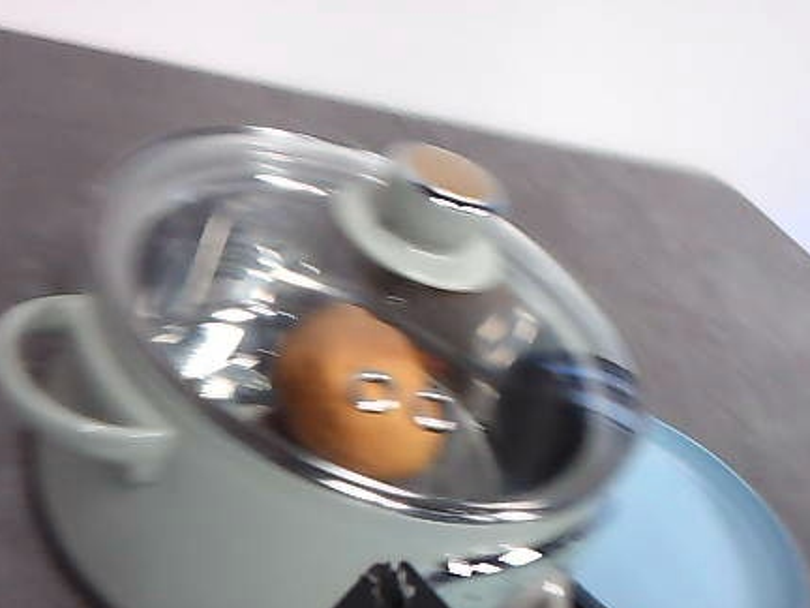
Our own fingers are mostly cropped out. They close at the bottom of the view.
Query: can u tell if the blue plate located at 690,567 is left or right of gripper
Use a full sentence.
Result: Compared with the jaws, the blue plate located at 690,567 is off to the right.
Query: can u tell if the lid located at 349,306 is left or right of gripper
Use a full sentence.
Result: Compared with the jaws, the lid located at 349,306 is off to the left.
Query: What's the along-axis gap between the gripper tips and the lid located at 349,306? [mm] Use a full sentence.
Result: The along-axis distance from the fingertips to the lid located at 349,306 works out to 290mm.
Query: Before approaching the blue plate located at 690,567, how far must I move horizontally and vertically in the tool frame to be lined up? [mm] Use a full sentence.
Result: The alignment correction needed for the blue plate located at 690,567 in the end effector's frame is 183mm right and 195mm down.
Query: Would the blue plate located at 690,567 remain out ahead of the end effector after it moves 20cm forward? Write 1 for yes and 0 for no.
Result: 1
